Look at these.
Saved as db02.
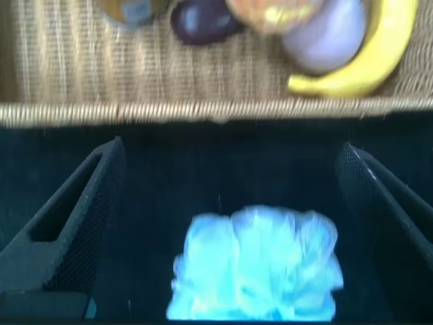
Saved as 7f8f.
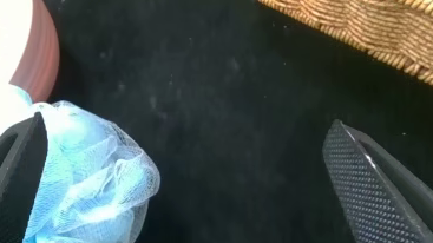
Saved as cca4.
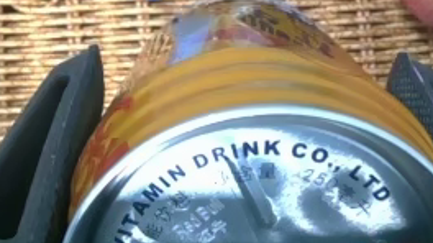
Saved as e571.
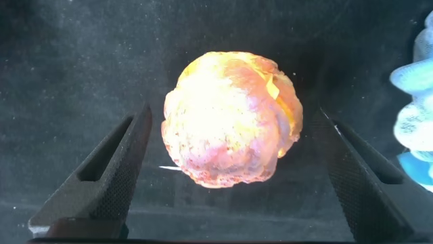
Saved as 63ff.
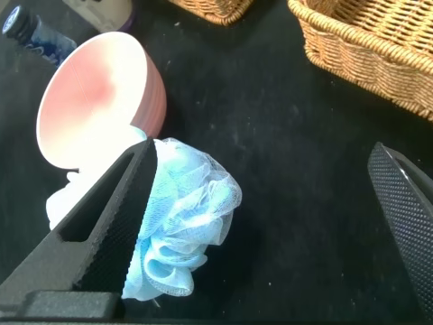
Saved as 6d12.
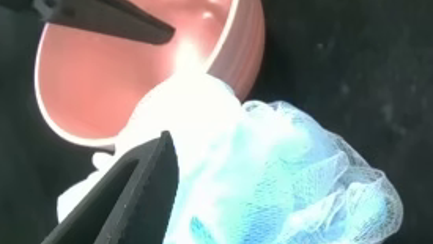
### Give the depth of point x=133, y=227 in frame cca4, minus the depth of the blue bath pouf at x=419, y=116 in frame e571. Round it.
-1 inch

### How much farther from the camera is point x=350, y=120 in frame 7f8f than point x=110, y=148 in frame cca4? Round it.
6 inches

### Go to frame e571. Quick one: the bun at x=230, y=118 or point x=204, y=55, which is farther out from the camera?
Point x=204, y=55

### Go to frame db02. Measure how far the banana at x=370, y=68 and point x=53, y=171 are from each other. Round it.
12 inches

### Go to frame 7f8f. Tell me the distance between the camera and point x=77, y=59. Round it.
12 inches

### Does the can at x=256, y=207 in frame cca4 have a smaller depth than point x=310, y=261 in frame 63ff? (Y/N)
Y

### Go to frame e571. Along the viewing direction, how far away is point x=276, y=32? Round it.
5 inches

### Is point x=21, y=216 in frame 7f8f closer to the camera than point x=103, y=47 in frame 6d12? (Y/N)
Y

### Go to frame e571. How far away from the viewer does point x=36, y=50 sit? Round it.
5 inches

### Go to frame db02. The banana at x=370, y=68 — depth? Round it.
10 inches

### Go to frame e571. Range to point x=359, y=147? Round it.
4 inches

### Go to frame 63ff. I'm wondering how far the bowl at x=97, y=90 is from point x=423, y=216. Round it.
14 inches

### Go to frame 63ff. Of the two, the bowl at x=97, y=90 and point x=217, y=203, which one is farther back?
The bowl at x=97, y=90

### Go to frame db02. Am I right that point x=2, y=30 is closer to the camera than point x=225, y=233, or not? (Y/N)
N

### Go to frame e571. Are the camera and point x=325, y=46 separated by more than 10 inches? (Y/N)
N

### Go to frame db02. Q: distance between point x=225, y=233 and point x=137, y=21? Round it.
7 inches

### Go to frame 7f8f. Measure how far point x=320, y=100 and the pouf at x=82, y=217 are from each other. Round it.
6 inches

